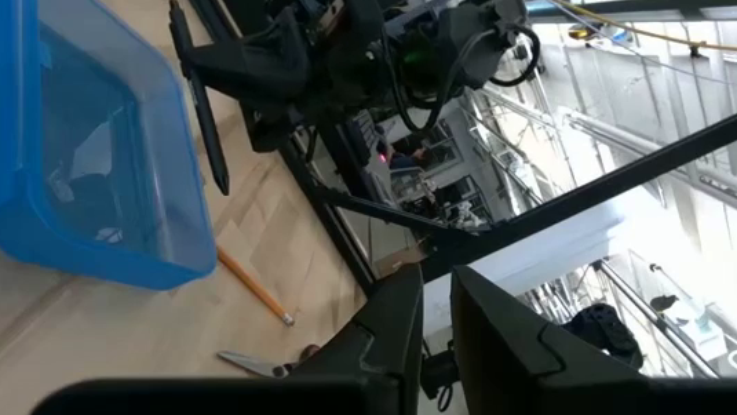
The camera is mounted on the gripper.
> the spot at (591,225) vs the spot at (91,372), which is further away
The spot at (591,225).
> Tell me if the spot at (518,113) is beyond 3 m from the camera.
Yes.
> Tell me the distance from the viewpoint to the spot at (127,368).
Approximately 0.226 m.
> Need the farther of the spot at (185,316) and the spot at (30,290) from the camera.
The spot at (185,316).
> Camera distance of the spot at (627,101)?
Approximately 2.879 m.
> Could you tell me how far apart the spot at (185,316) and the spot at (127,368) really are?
Approximately 0.054 m.
